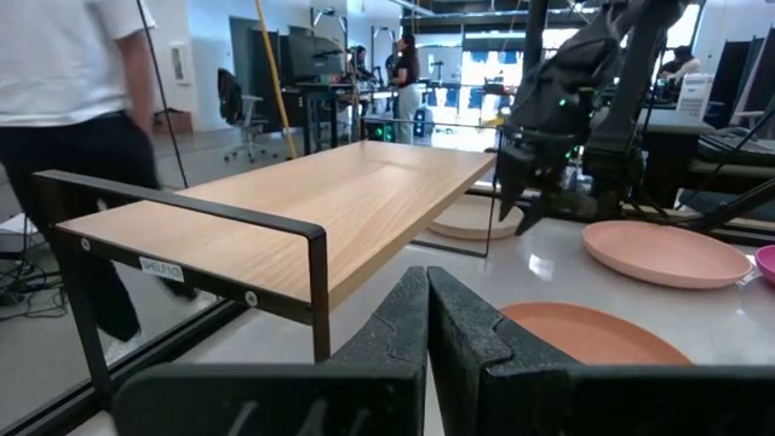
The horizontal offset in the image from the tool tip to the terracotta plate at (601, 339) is nineteen centimetres to the right.
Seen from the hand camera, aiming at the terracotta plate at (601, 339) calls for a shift down.
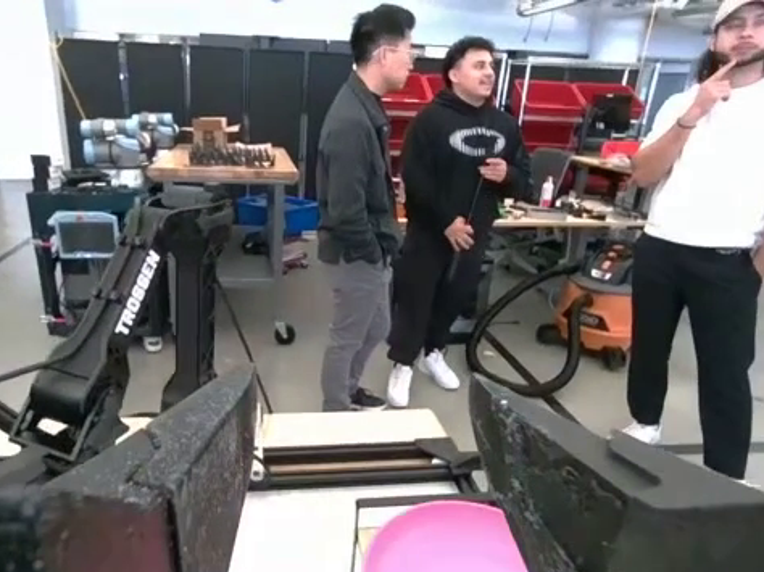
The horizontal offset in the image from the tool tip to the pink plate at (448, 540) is ten centimetres to the right.
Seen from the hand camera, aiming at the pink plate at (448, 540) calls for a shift down.
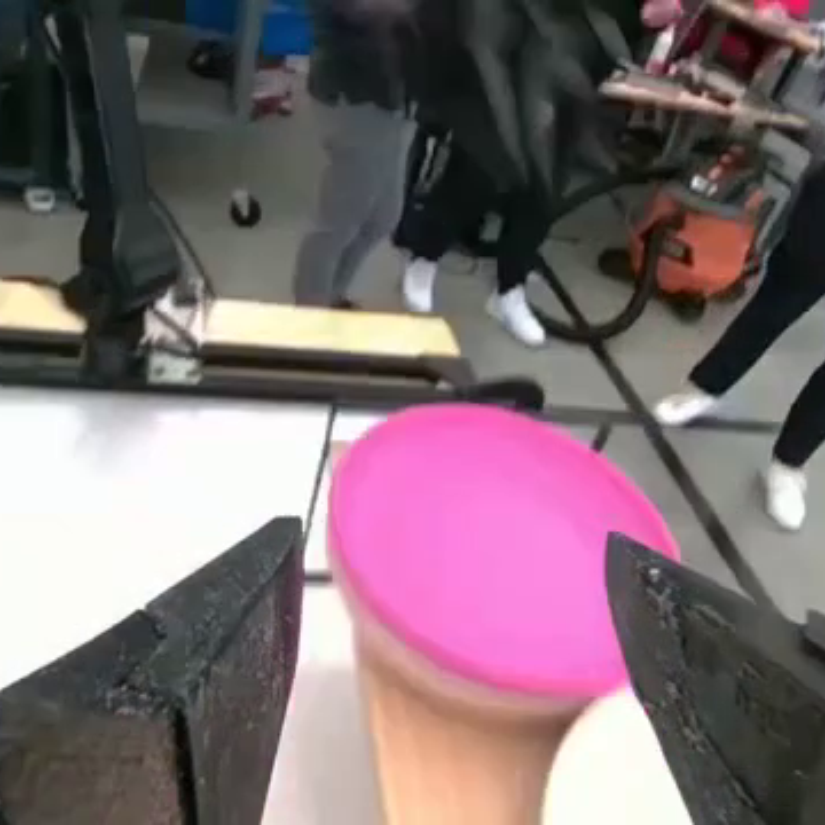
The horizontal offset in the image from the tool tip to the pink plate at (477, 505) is five centimetres to the right.
